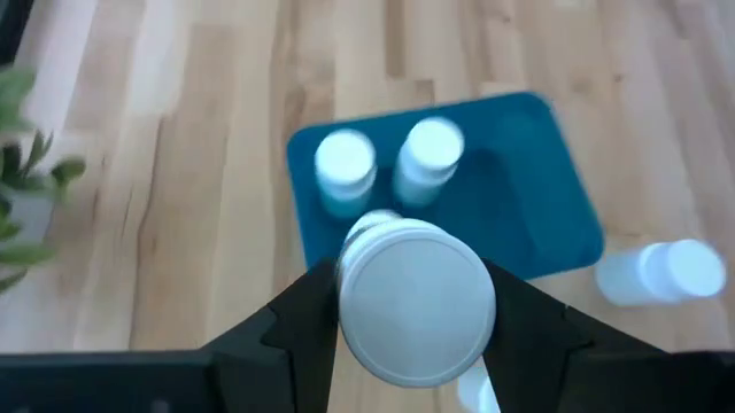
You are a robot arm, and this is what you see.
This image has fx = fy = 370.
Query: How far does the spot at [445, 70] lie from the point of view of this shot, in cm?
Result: 35
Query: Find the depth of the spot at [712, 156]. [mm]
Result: 336
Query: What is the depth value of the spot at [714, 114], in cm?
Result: 35
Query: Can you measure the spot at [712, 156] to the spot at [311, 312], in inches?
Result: 17
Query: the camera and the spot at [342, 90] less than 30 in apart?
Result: Yes
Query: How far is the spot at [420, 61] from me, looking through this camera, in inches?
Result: 14
